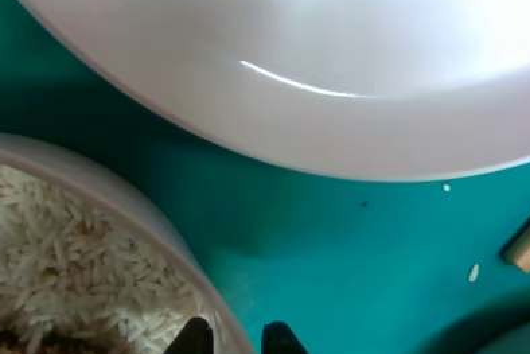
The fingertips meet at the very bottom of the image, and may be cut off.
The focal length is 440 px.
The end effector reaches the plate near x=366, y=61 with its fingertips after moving 3.0 cm to the right, 5.4 cm up and 3.1 cm forward.
